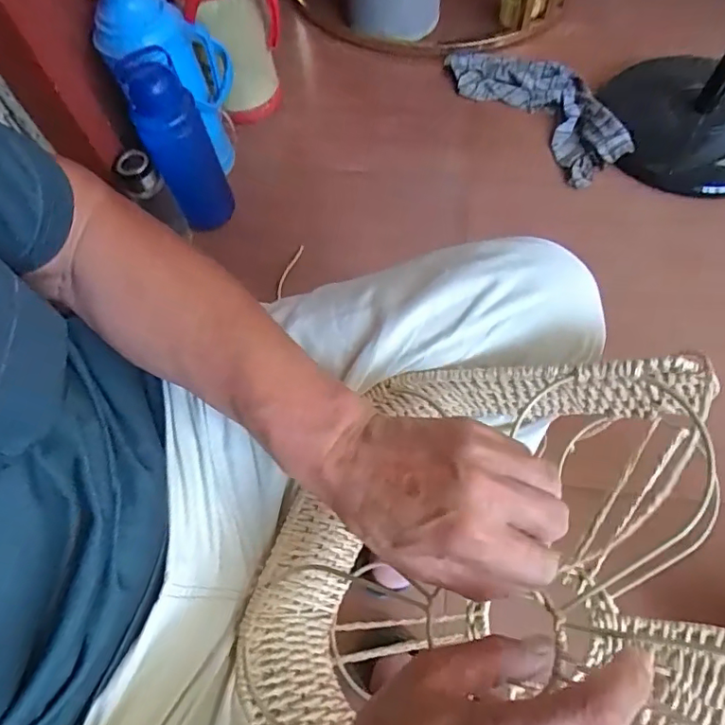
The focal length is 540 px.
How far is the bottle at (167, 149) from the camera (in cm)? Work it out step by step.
Opposite edges: (139, 50), (214, 229)
Physical span ≈ 34.1 cm
Span in pixels = √((214 - 139)² + (229 - 50)²) = 194 px
Distance from the camera = focal length × physical span / span in pixels = 540 × 34.1 / 194 = 94.9 cm
